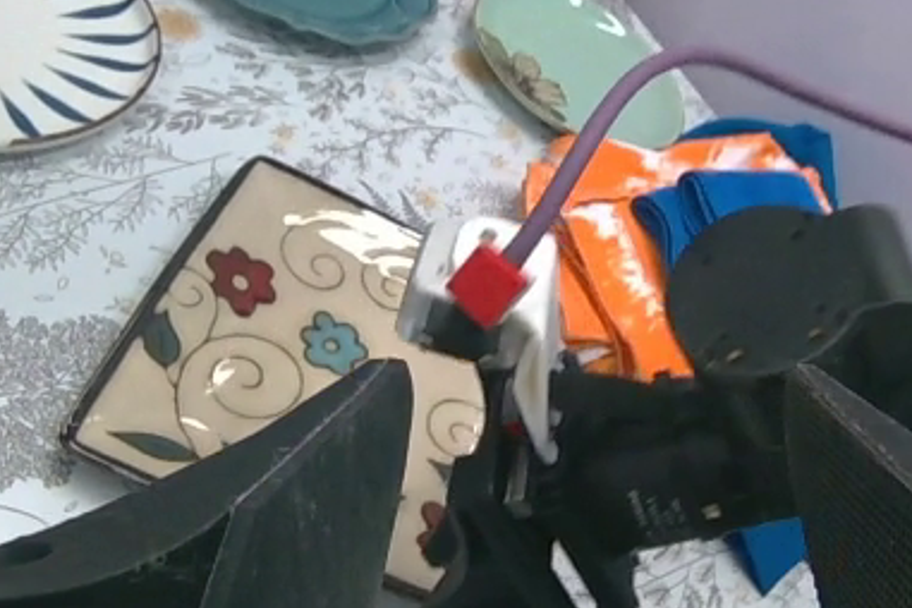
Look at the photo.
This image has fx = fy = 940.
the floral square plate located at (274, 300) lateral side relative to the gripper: Left
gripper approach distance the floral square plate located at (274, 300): 23 centimetres
